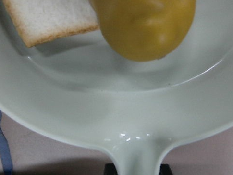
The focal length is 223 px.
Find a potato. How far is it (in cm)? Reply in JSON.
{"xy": [141, 18], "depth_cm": 12.0}
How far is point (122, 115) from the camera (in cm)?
17.3
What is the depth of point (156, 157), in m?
0.14
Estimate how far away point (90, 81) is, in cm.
18.9
